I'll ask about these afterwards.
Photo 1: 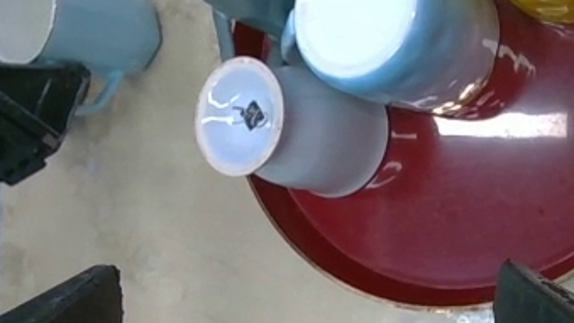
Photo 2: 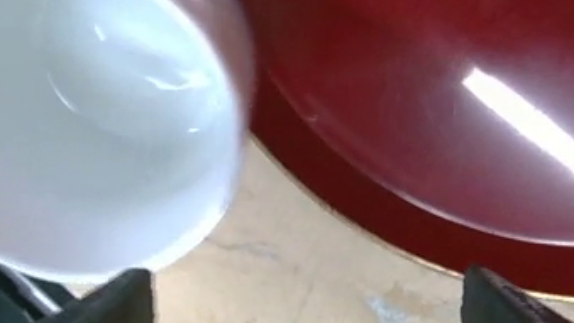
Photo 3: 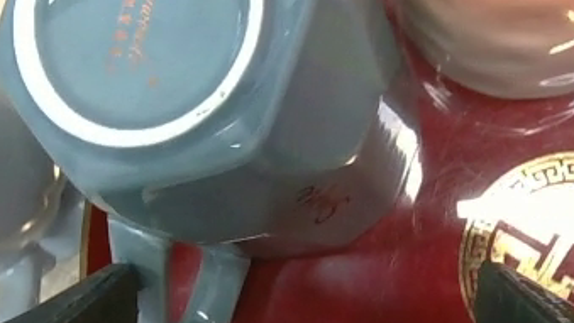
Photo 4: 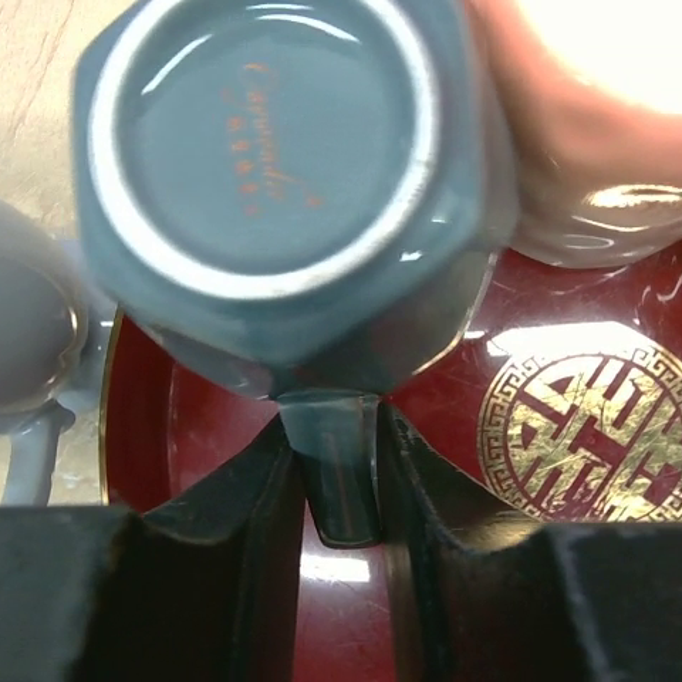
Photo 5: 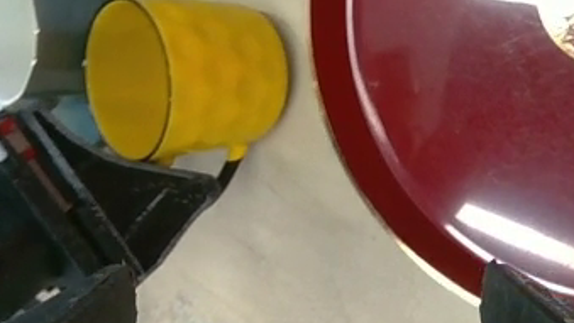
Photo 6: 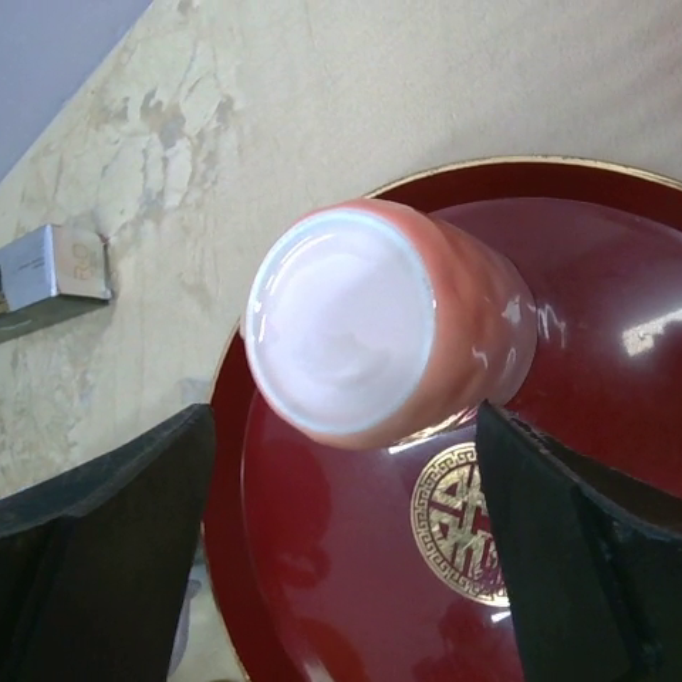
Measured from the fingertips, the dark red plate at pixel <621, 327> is 5.0in away.
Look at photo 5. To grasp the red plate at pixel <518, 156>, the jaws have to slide right.
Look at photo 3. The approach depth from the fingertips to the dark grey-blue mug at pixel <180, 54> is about 0.3in.
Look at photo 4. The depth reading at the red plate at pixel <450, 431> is 7.0in.
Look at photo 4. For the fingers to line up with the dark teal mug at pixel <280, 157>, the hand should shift 0.3in left.
